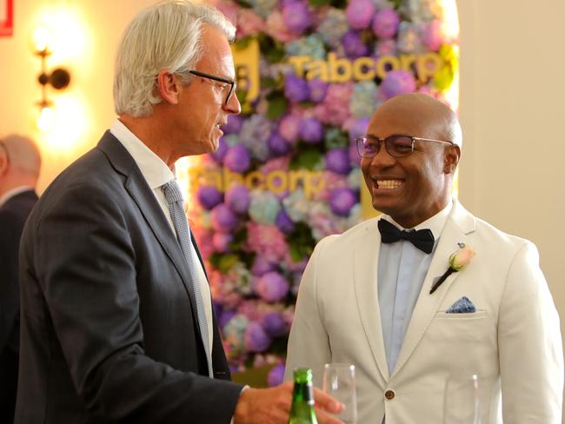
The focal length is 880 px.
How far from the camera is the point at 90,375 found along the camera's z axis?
6.12 feet

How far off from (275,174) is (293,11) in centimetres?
78

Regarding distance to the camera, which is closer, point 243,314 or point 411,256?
point 411,256

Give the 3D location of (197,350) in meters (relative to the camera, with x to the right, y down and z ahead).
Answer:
(-0.21, 0.34, 2.19)

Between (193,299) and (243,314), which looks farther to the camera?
(243,314)

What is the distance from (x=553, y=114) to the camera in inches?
161

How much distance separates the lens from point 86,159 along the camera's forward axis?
6.86ft

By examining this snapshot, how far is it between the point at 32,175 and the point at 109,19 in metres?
1.26

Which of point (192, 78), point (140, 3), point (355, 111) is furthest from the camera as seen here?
point (140, 3)

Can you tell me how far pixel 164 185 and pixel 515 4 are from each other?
2.54 meters

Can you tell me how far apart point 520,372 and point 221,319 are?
217 centimetres

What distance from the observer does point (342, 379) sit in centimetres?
171

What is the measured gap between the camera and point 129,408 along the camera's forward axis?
6.14 ft

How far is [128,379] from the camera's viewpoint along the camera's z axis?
1.85m

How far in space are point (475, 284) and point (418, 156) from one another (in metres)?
0.40

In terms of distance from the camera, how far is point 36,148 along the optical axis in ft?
14.5

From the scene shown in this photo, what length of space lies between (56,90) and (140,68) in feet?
10.5

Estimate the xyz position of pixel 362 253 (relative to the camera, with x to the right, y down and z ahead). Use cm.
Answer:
(24, 13, 268)

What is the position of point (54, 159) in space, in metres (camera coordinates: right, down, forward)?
(-1.36, -0.31, 5.25)

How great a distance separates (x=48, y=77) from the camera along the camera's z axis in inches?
205

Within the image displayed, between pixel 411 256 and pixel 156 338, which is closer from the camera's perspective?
pixel 156 338

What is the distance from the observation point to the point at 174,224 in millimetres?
2262

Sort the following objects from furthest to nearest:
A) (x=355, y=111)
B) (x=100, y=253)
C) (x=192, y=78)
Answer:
(x=355, y=111)
(x=192, y=78)
(x=100, y=253)
